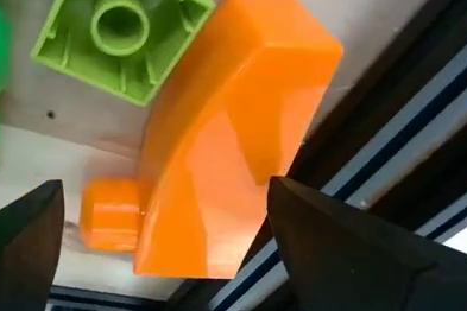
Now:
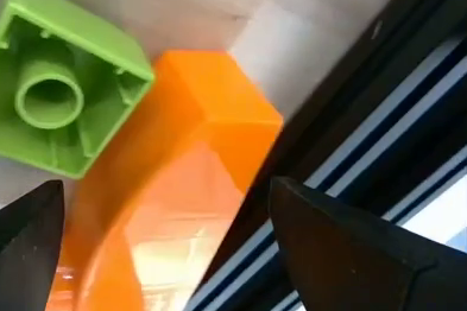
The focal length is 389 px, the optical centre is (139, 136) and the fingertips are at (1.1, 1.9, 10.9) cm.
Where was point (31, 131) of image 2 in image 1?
[104, 60]
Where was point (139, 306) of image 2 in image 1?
[202, 247]
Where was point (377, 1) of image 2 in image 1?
out of view
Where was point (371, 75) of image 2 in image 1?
[454, 15]
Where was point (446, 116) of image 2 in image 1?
out of view
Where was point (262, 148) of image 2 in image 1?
[319, 79]
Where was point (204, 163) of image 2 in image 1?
[264, 86]
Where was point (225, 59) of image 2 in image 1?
[291, 2]
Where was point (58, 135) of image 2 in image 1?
[128, 68]
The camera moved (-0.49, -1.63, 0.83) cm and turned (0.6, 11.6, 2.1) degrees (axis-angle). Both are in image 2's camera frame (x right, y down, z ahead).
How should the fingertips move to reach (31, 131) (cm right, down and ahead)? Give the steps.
Same point in image 1: (104, 60)
Lens distortion: small
Corrected for the turn = (104, 60) rotated by (-0.6, -11.6, -2.1) degrees = (19, 64)
Disparity in y = 64 - 131 = -67 px
Pixels from centre = 64 - 136 = -72 px
Depth = (focal length × move down - pixels from centre × move ahead) / disparity = (389 × (-1.63) - (-72) × 0.83) / (-67) = (-634.07 - (-59.76)) / (-67) = -574.31 / (-67) = 8.6 cm
Right of the camera = (x - centre x) × depth / focal length = (31 - 139) × 8.6 / 389 = -2.4 cm
Down from the camera = (y - centre y) × depth / focal length = (131 - 136) × 8.6 / 389 = -0.1 cm
From the fingertips = (right, down, depth) - fingertips = (-2.4, -0.1, 8.6) - (1.1, 1.9, 10.9) = (-3.5, -2.0, -2.3) cm
Is that point where the fingertips would close? no
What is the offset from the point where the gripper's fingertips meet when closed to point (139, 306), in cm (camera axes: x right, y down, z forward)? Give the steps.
Same point in image 1: (202, 247)
Lens distortion: small
Corrected for the turn = (202, 247) rotated by (-0.6, -11.6, -2.1) degrees = (127, 249)
Disparity in y = 249 - 306 = -57 px
Pixels from centre = 249 - 136 = 113 px
Depth = (focal length × move down - pixels from centre × move ahead) / disparity = (389 × (-1.63) - 113 × 0.83) / (-57) = (-634.07 - 93.79) / (-57) = -727.86 / (-57) = 12.8 cm
Right of the camera = (x - centre x) × depth / focal length = (139 - 139) × 12.8 / 389 = 0.0 cm
Down from the camera = (y - centre y) × depth / focal length = (306 - 136) × 12.8 / 389 = 5.6 cm
From the fingertips = (right, down, depth) - fingertips = (0.0, 5.6, 12.8) - (1.1, 1.9, 10.9) = (-1.1, 3.7, 1.9) cm
Is that point where the fingertips would close? no
